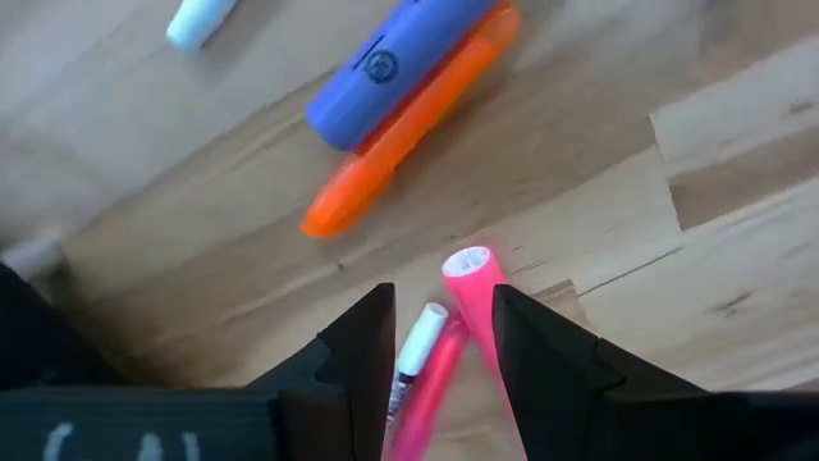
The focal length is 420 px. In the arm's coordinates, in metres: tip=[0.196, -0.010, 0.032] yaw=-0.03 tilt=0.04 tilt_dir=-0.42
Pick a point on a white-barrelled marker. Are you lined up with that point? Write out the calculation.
White-barrelled marker: at (425, 332)
Going straight down, the gripper lands at: (439, 260)
Gap right in the image ≈ -0.005 m
Gap up in the image ≈ -0.028 m
Image right, in the arm's axes = (cos(yaw), sin(yaw)) = (cos(-0.03), sin(-0.03)) = (1.000, -0.030)
Image up, in the arm's axes = (-sin(yaw), cos(yaw)) = (0.030, 1.000)
Move = gap right · image right + gap up · image up = -0.005 · (1.000, -0.030) + (-0.028) · (0.030, 1.000) = (-0.006, -0.028) m
New position = tip + move = (0.196, -0.010) + (-0.006, -0.028) = (0.190, -0.038) m
Distance to move = √((-0.006)² + (-0.028)²) = 0.029 m
Lined up (within 0.02 m)? 0.029 ≥ 0.02, so no
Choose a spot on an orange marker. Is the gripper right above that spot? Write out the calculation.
Orange marker: at (356, 185)
Going straight down, the gripper lands at: (439, 260)
Gap right in the image ≈ -0.026 m
Gap up in the image ≈ 0.027 m
Image right, in the arm's axes = (cos(yaw), sin(yaw)) = (cos(-0.03), sin(-0.03)) = (1.000, -0.030)
Image up, in the arm's axes = (-sin(yaw), cos(yaw)) = (0.030, 1.000)
Move = gap right · image right + gap up · image up = -0.026 · (1.000, -0.030) + 0.027 · (0.030, 1.000) = (-0.025, 0.028) m
New position = tip + move = (0.196, -0.010) + (-0.025, 0.028) = (0.171, 0.018) m
Distance to move = √((-0.025)² + 0.028²) = 0.038 m
Lined up (within 0.02 m)? 0.038 ≥ 0.02, so no
